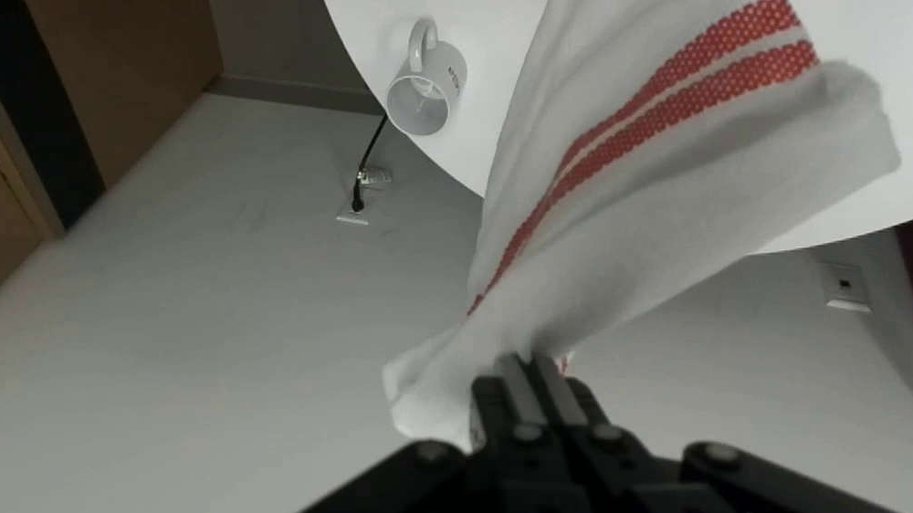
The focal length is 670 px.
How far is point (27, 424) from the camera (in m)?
1.099
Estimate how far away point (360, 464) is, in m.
1.015
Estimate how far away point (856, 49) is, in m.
0.703
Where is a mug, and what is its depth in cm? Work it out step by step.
Location: (441, 77)
Endpoints: (407, 134), (445, 41)
Span in pixels = sqrt((445 - 407)**2 + (134 - 41)**2) = 100 px
Physical span ~ 12.0 cm
Depth = focal length * physical span / span in pixels = 670 * 12.0 / 100 = 80.4 cm
